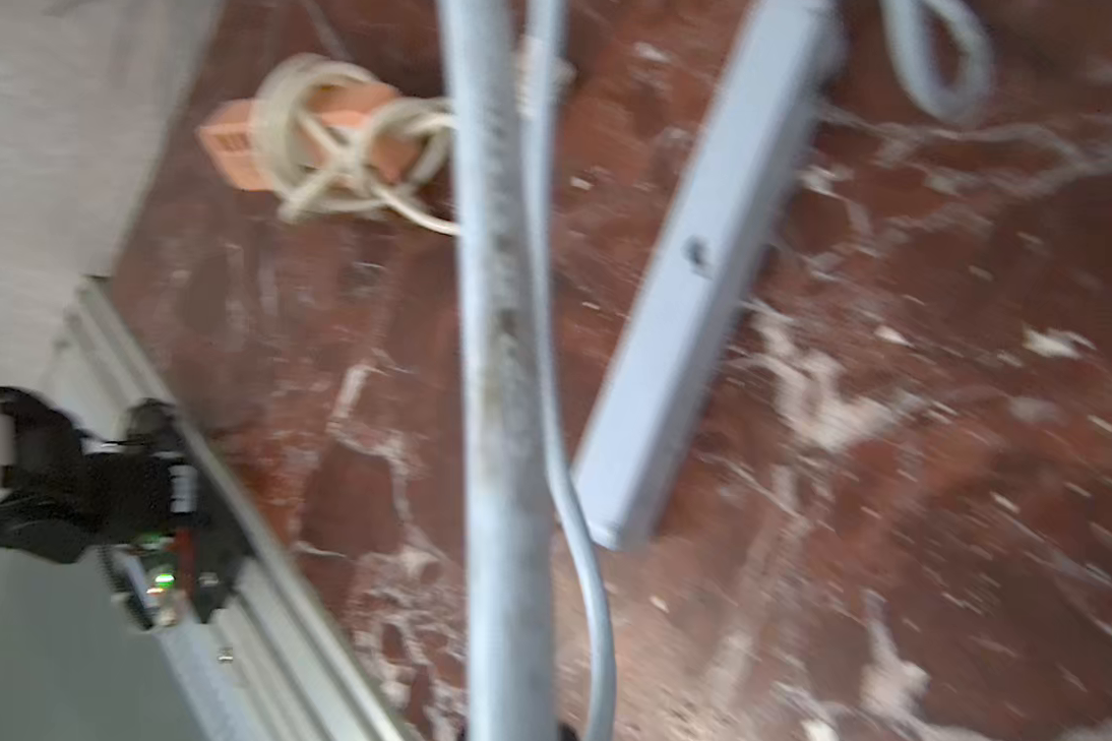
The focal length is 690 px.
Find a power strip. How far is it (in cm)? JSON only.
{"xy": [760, 121], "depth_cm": 27.8}
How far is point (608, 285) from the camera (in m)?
0.354
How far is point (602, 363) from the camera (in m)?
0.348
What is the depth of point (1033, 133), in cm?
25.7
